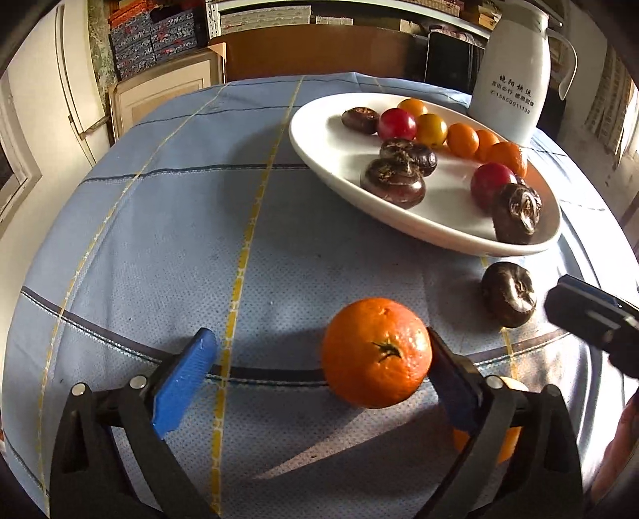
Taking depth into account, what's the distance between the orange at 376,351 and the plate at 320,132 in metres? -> The direct distance between the orange at 376,351 and the plate at 320,132 works out to 0.197 m.
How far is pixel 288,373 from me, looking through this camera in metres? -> The distance from the camera to pixel 288,373 is 0.106 m.
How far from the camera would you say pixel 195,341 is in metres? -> The range from the camera to pixel 195,341 is 0.091 m.
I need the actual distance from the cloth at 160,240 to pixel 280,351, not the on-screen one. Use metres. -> The distance of the cloth at 160,240 from pixel 280,351 is about 0.120 m.
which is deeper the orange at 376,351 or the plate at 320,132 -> Comparing how far the orange at 376,351 and the plate at 320,132 are from the camera, the farther is the plate.
